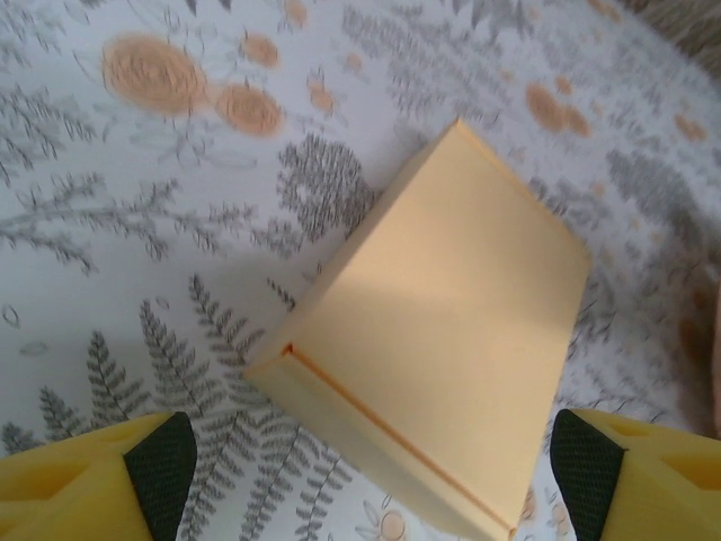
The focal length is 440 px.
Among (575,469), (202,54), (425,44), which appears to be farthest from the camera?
(425,44)

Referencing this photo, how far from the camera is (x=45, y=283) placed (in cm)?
14.0

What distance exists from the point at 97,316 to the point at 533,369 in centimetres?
16.4

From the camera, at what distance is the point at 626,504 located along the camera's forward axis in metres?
0.068

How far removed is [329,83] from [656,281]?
29.7cm

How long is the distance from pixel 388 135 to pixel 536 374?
14.8cm

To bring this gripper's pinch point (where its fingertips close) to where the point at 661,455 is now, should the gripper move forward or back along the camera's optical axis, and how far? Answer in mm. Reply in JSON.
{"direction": "back", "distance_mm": 25}

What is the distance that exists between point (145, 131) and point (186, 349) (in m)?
0.090

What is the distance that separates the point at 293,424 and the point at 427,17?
11.41 inches

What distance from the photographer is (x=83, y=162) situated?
6.27 inches

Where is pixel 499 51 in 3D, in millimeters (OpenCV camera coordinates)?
(108, -176, 348)

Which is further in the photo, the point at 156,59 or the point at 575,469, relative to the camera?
the point at 156,59

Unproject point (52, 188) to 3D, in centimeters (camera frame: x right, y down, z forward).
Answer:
(-10.9, -2.9, 15.1)

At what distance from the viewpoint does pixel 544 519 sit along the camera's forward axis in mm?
208

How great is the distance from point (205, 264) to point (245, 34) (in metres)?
0.127

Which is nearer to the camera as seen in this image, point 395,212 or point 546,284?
point 395,212

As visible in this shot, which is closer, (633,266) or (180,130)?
(180,130)

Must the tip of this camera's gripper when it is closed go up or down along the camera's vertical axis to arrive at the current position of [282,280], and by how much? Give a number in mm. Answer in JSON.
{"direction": "up", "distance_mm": 31}

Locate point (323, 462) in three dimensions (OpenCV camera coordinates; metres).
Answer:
(-0.015, 0.072, 0.166)

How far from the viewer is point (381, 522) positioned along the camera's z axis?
6.64 inches

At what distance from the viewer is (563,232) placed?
0.736 feet

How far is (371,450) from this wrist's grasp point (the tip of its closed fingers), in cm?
5.6

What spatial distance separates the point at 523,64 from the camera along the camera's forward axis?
1.185 ft

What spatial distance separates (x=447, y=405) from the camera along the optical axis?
15.3cm

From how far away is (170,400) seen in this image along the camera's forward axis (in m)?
0.147

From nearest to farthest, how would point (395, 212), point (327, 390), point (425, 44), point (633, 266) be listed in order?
point (327, 390) < point (395, 212) < point (425, 44) < point (633, 266)

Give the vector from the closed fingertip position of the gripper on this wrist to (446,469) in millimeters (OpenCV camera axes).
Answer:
(25, 31, 50)
